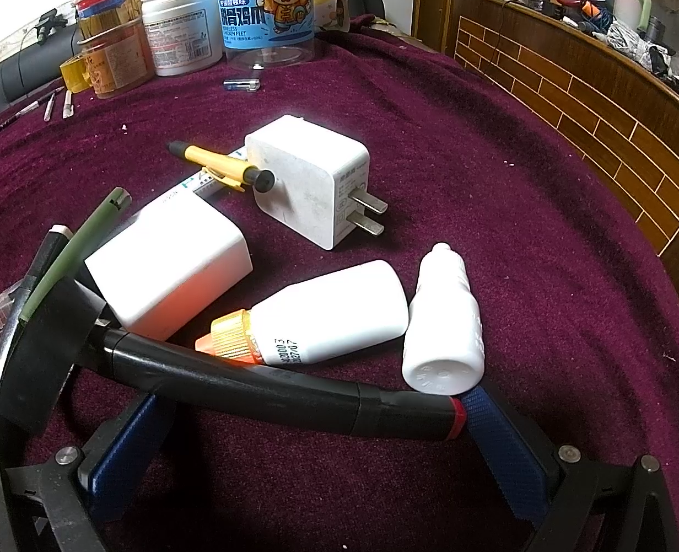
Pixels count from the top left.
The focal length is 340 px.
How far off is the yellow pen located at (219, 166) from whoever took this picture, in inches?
About 5.7 in.

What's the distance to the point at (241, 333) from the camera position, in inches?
About 4.0 in.

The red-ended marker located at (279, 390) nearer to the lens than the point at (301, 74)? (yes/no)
Yes.

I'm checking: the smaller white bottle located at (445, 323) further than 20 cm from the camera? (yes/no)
No.

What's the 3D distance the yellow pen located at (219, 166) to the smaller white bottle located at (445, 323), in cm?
About 11.8 cm.

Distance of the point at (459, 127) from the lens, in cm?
About 22.4 cm.

